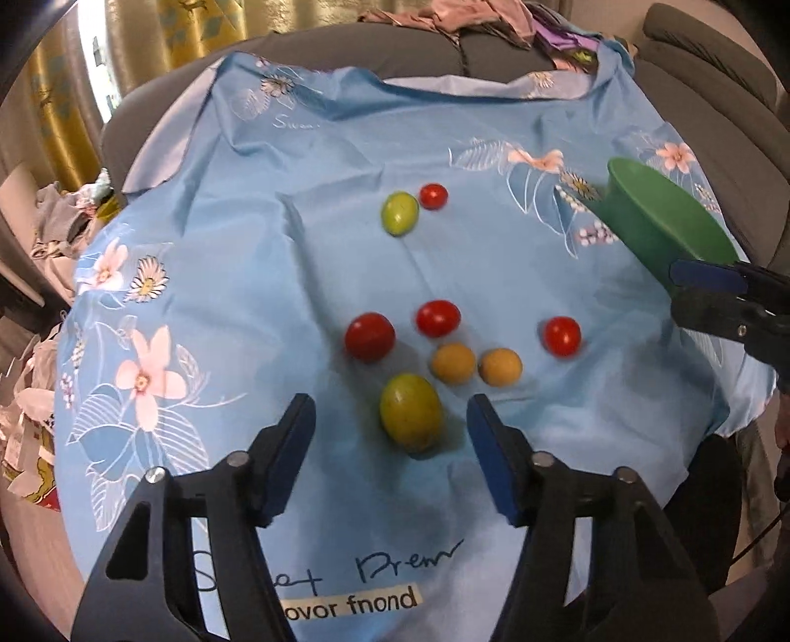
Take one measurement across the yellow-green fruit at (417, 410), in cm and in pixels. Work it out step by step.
Physical span ≈ 3.3 cm
Edges: (385, 431), (439, 398)
Span in pixels = √((439 − 385)² + (431 − 398)²) = 63 px
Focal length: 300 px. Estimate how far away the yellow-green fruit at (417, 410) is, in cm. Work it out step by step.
Depth = focal length × physical span / span in pixels = 300 × 3.3 / 63 = 15.7 cm
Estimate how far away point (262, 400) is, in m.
0.176
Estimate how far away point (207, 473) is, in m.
0.064
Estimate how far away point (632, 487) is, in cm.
5.4
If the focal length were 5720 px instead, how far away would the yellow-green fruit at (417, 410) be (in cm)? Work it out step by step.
Depth = focal length × physical span / span in pixels = 5720 × 3.3 / 63 = 299.6 cm
